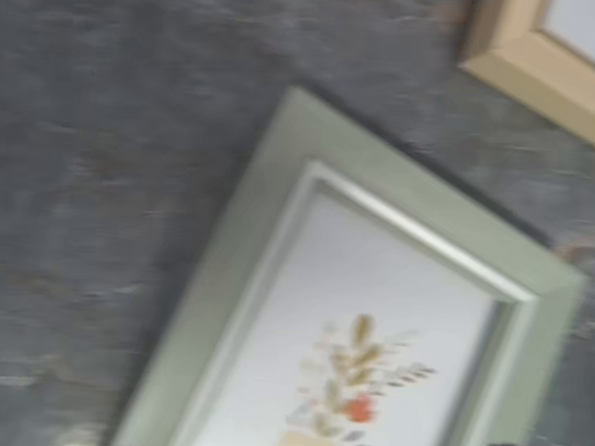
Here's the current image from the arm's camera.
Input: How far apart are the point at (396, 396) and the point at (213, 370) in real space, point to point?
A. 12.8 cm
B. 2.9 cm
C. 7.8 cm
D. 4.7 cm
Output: C.
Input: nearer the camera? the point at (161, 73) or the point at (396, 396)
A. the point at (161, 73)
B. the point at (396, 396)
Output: A.
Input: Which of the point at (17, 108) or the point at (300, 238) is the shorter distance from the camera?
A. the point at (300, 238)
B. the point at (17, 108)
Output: B.
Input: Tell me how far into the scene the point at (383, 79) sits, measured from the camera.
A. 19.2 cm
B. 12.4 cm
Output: A.
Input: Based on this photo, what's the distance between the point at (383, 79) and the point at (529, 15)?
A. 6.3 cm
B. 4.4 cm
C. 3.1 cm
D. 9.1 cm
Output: A.
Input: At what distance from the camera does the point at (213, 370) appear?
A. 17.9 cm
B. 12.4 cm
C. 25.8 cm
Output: A.
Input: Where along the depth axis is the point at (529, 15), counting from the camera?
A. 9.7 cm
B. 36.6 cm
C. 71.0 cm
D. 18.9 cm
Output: D.
